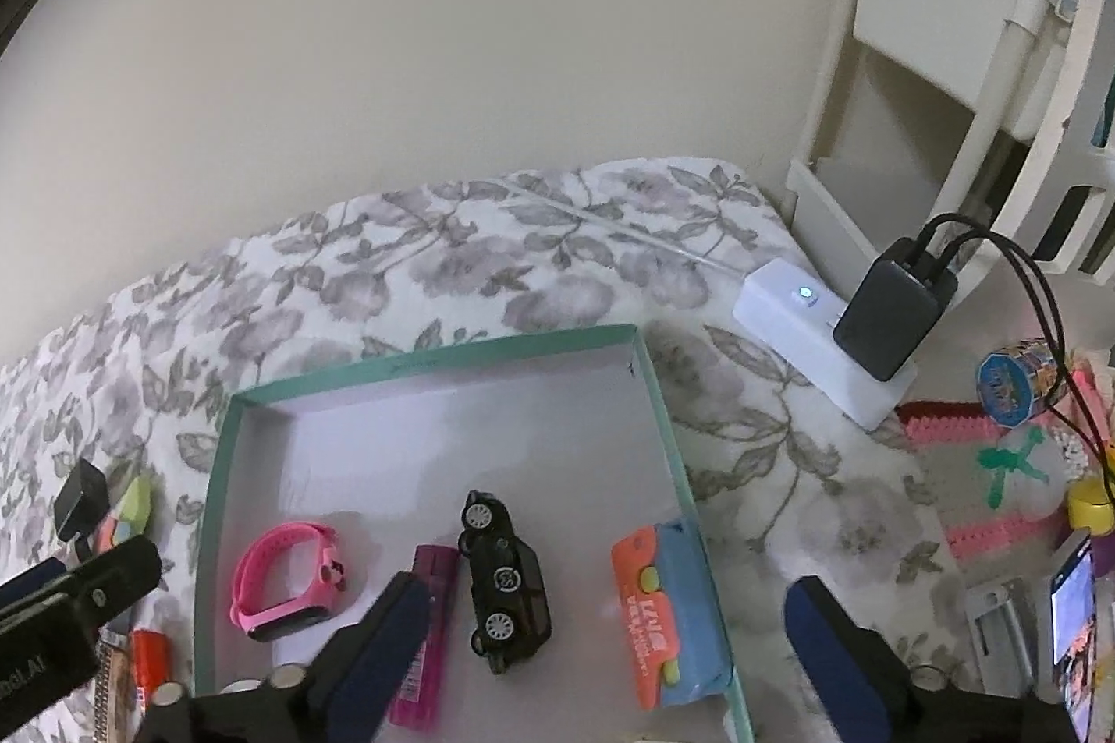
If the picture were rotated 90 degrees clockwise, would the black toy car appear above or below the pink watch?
Below

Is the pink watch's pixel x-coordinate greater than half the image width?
No

